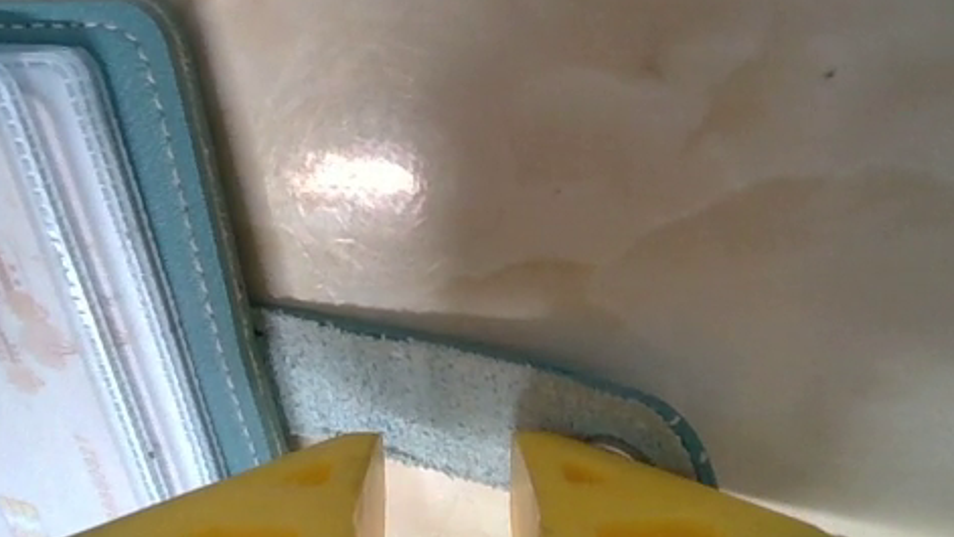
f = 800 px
The vertical component of the holder @ (183, 183)'s offset from the gripper axis, in the wrist image, is 3.2 cm up.
The depth of the holder @ (183, 183) is 9.0 cm.
With respect to the gripper tips, the lateral displacement of the holder @ (183, 183) is 3.0 cm to the left.
